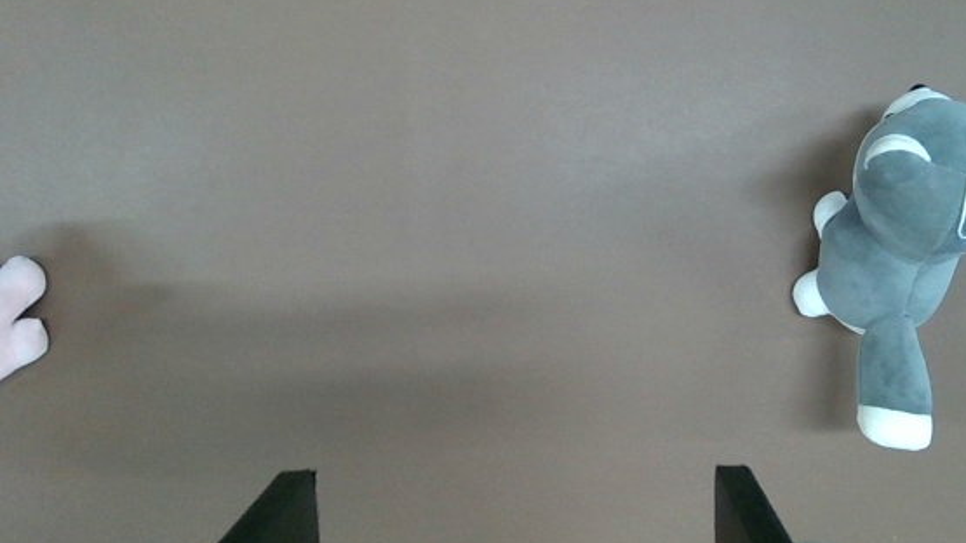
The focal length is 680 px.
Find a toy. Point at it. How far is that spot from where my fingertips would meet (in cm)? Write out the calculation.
Where the fingertips would meet: pixel (517, 477), depth ≈ 16.4 cm
Toy: pixel (25, 341), depth ≈ 57.9 cm
Ahead = object depth - fingertip depth = 57.9 - 16.4 = 41.5 cm
Right of the fingertips ≈ -45.5 cm
Down from the fingertips ≈ 3.5 cm
Total distance = sqrt(ahead^2 + right^2 + down^2) = sqrt(41.5^2 + (-45.5)^2 + 3.5^2) = 61.7 cm
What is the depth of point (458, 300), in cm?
60.6
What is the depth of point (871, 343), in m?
0.53
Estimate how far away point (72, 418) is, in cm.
60.9
